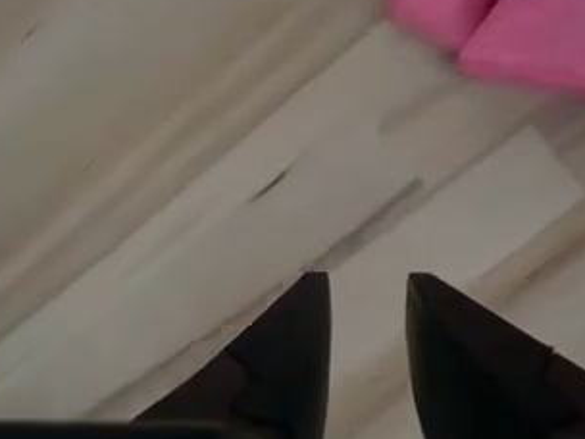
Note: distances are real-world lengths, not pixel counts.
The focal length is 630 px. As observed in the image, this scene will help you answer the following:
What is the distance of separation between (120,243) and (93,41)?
0.086 m

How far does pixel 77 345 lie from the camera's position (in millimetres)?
290

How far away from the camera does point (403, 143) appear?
0.261m

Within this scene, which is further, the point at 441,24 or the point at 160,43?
the point at 160,43

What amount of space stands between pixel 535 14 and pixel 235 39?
115 mm

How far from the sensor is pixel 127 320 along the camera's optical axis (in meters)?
0.286

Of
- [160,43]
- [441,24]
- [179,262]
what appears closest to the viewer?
[441,24]

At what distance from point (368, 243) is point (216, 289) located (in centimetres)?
7.1

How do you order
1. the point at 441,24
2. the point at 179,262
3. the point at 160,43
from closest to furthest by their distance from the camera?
1. the point at 441,24
2. the point at 160,43
3. the point at 179,262

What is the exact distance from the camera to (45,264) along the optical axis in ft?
0.915

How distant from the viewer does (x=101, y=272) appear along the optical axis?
280mm

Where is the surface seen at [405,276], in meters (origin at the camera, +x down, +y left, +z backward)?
(0.025, -0.051, -0.278)

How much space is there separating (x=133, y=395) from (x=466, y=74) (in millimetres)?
209

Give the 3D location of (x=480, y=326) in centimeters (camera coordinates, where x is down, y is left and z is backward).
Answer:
(1.4, -2.5, -8.2)

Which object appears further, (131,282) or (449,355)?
(131,282)

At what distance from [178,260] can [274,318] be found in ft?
0.649

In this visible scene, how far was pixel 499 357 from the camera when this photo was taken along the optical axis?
0.073 metres

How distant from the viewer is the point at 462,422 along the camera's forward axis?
0.257 ft

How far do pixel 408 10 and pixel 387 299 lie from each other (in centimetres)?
12.6

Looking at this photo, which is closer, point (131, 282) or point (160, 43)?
point (160, 43)

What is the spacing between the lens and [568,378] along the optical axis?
6.8 centimetres

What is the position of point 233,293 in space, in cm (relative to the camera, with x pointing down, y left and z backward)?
(3.3, 2.6, -28.2)

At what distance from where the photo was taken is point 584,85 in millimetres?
222
